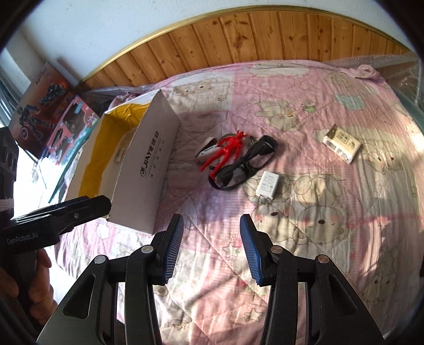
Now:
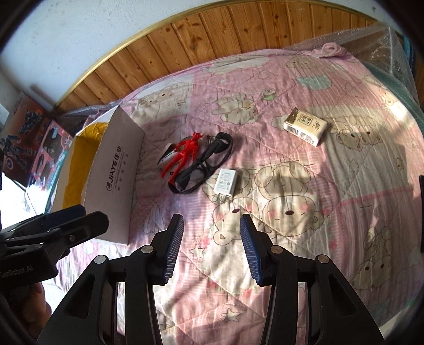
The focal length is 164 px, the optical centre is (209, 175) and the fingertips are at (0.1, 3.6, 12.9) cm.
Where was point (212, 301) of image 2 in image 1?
[238, 300]
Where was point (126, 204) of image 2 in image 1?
[156, 193]
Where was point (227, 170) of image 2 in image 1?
[270, 173]
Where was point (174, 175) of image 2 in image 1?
[216, 170]
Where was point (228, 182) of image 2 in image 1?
[271, 185]
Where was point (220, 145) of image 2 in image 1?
[265, 148]
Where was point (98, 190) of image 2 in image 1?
[131, 174]
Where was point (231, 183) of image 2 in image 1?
[273, 187]
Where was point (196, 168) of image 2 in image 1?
[238, 166]
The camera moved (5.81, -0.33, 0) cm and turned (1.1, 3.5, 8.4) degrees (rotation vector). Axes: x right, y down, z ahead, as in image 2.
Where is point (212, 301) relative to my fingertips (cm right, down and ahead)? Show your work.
Match in image 1: (238, 300)
Lens distortion: too large to triangulate
Estimated depth ≈ 20.4 cm
Right of the camera ≈ 0.5 cm
Down from the camera ≈ 19.9 cm
From the fingertips = (right, down, depth) - fingertips = (0.5, 19.9, 20.4) - (0.1, 3.6, 12.9) = (0.4, 16.3, 7.5) cm
Between the fingers? no
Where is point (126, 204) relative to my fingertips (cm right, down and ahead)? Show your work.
Match in image 1: (156, 193)
Lens distortion: too large to triangulate
Estimated depth ≈ 32.0 cm
Right of the camera ≈ -18.2 cm
Down from the camera ≈ 6.3 cm
From the fingertips = (right, down, depth) - fingertips = (-18.2, 6.3, 32.0) - (0.1, 3.6, 12.9) = (-18.3, 2.7, 19.1) cm
Between the fingers? no
